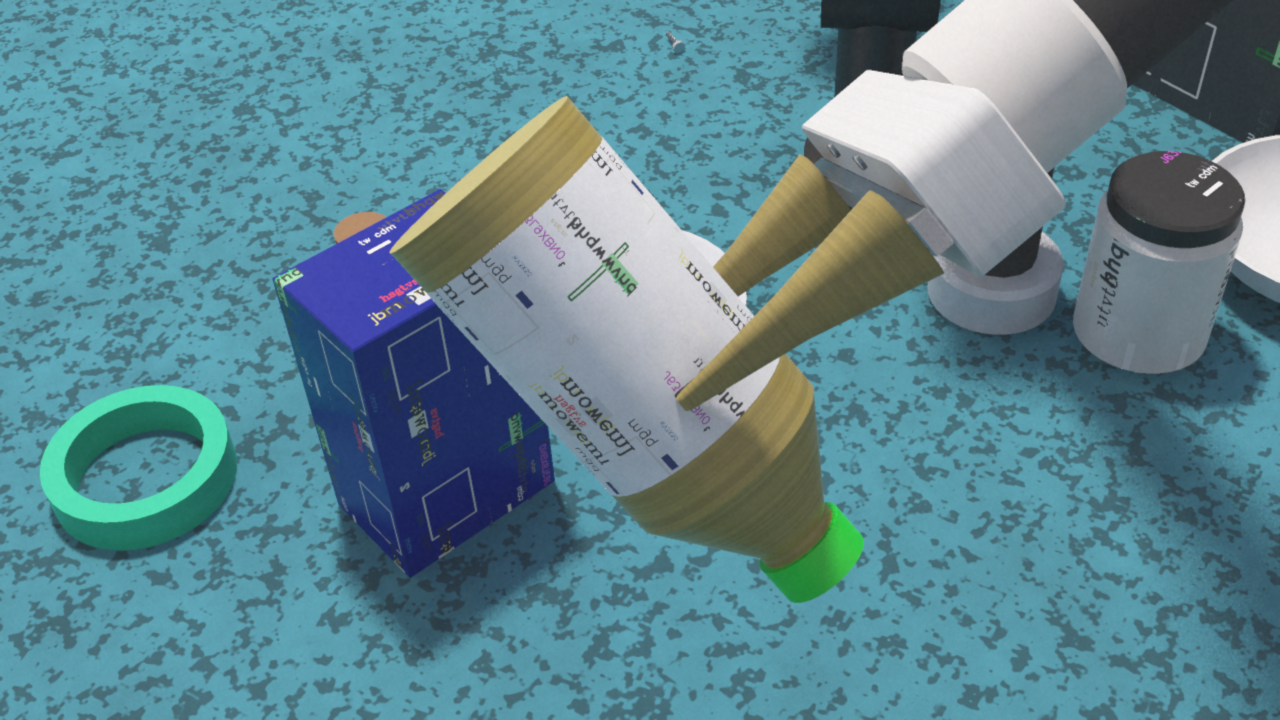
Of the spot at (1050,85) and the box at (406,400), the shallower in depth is the spot at (1050,85).
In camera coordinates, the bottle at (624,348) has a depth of 390 mm.
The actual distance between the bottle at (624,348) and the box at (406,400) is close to 316 mm.
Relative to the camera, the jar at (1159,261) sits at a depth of 781 mm.
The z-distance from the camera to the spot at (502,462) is 763 mm.
